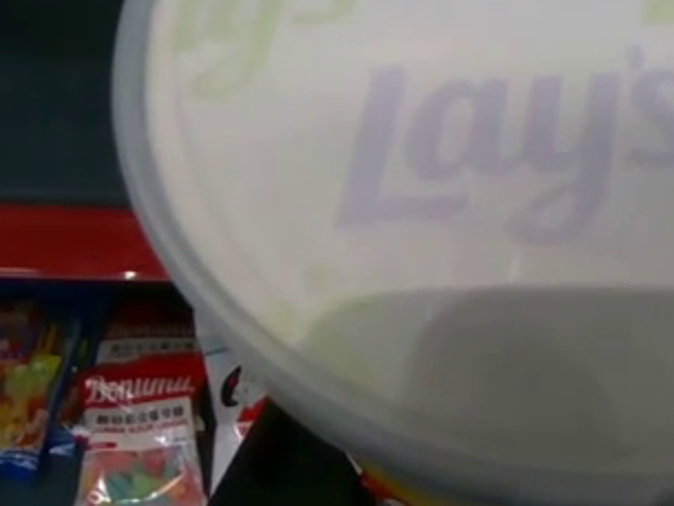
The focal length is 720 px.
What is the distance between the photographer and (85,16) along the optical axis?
1.903 ft

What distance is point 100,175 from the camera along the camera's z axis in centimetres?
44.2

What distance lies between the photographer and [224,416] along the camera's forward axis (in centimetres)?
78.3

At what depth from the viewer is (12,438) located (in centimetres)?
77.2

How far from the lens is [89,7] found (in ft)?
1.940

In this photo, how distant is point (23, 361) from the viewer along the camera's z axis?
831 mm

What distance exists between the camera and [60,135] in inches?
18.59

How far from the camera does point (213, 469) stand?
0.769 metres

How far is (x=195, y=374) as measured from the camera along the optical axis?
80.6 cm
